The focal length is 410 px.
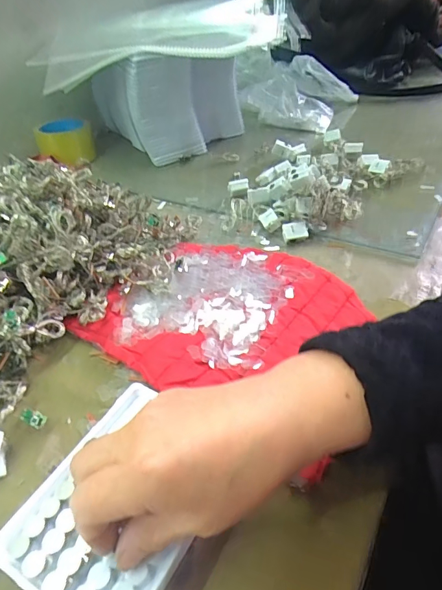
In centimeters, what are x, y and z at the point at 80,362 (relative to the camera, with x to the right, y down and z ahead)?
(-12.4, 6.0, 36.5)

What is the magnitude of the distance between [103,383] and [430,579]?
0.987 feet

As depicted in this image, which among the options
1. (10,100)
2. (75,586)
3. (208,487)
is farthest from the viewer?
(10,100)

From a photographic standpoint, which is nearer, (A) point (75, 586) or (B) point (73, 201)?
(A) point (75, 586)

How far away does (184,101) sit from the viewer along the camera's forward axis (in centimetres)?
63.5

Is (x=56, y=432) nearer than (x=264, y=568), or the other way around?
(x=264, y=568)

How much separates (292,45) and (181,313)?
20.00 inches

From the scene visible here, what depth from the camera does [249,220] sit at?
0.515 meters

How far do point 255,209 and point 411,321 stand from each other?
0.998 ft

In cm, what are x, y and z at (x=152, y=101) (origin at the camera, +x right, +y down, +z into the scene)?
(-10.3, -29.1, 62.2)

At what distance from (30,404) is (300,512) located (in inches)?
8.77

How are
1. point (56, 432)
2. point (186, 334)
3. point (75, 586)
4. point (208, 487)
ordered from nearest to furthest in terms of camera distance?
point (208, 487) → point (75, 586) → point (56, 432) → point (186, 334)

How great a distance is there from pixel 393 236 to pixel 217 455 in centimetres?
35.6

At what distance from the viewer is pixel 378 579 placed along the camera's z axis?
32.4 centimetres

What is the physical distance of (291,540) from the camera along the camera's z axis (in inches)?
9.88

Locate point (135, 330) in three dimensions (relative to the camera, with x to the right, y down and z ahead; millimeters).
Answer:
(-78, 32, 376)

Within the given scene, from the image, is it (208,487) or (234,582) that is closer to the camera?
(208,487)

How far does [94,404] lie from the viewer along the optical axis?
328 millimetres

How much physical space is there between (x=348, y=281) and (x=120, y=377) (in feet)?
0.760

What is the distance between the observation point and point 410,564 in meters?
0.330

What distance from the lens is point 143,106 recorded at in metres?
0.621

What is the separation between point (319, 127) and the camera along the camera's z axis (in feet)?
2.321

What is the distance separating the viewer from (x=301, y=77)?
79.4 centimetres
